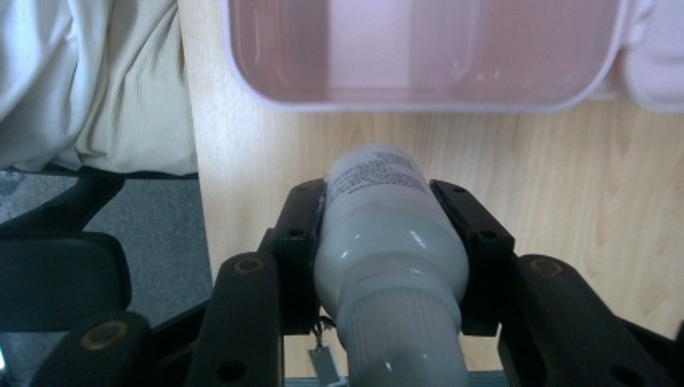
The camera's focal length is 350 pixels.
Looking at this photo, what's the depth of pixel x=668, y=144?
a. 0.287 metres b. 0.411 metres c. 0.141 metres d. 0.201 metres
a. 0.287 metres
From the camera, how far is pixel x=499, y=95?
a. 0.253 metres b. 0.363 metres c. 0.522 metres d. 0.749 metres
a. 0.253 metres
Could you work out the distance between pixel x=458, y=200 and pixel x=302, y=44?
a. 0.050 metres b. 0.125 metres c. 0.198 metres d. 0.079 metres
c. 0.198 metres
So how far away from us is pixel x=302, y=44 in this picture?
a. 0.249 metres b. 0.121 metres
a. 0.249 metres
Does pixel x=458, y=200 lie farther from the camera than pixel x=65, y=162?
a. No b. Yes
a. No
